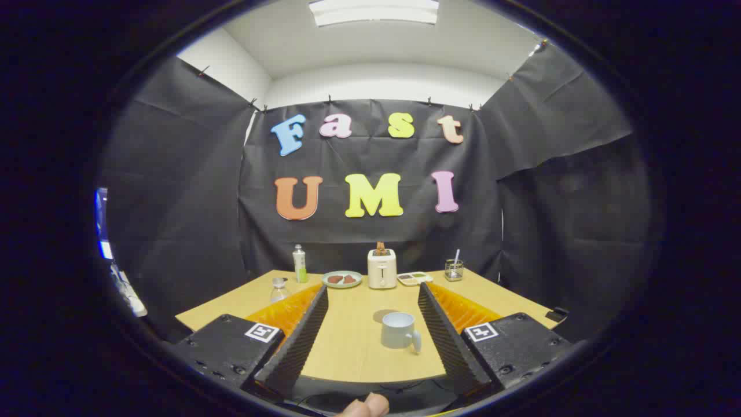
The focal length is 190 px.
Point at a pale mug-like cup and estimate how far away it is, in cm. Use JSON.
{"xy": [397, 331], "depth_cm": 32.0}
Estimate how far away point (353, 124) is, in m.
1.140
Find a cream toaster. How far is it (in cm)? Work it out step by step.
Pixel: (382, 269)
Endpoints: (367, 269), (396, 269)
Span in pixels = 396 - 367 = 29 px
Real span ≈ 12.1 cm
Depth = focal length * real span / span in pixels = 190 * 12.1 / 29 = 79.3 cm
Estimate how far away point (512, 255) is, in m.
0.962
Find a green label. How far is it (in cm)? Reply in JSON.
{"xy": [299, 263], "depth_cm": 80.2}
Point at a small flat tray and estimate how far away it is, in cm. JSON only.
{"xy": [414, 278], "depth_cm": 82.9}
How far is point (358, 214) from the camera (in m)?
1.089
